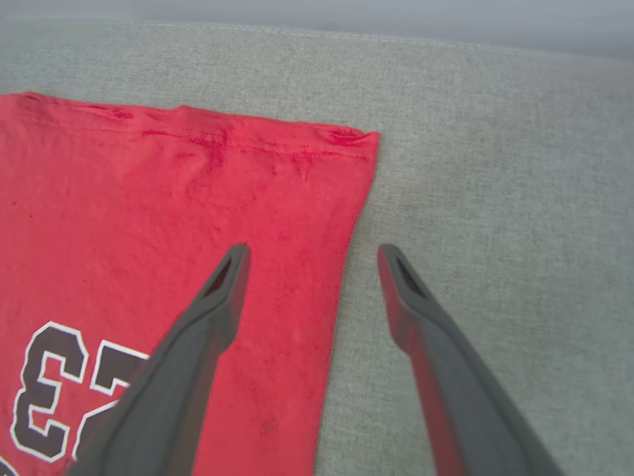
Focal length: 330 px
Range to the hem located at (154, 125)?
20.8 centimetres

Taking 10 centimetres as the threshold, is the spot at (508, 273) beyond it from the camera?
Yes

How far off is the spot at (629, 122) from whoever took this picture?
18.4 centimetres

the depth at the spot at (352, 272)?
18.1 centimetres

